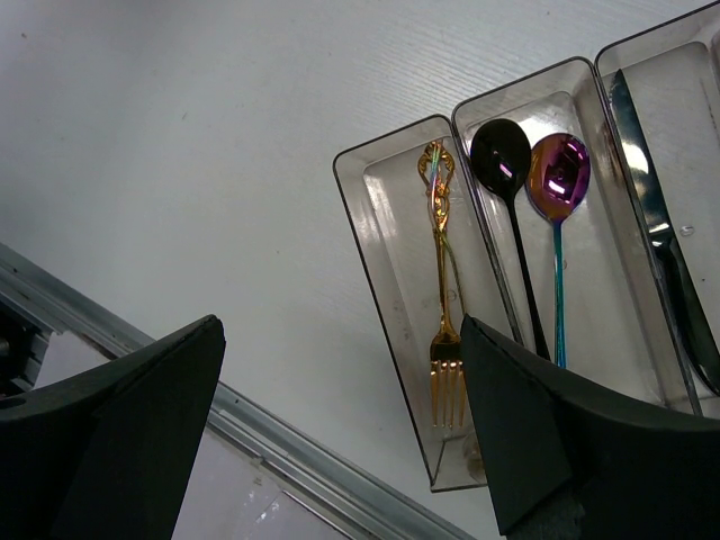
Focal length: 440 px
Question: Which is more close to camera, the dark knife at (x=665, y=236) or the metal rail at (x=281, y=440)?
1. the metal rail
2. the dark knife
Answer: 2

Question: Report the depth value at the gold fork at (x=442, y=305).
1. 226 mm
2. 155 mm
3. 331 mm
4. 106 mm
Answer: 3

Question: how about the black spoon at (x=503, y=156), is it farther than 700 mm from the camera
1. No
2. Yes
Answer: 1

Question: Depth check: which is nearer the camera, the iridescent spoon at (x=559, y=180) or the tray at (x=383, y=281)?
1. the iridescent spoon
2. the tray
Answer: 1

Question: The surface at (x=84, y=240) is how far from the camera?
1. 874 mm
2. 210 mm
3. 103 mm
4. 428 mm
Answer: 4

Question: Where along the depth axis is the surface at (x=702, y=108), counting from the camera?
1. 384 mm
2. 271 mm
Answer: 2

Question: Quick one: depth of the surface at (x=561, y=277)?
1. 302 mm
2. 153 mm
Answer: 1

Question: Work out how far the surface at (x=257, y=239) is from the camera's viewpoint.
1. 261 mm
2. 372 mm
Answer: 2

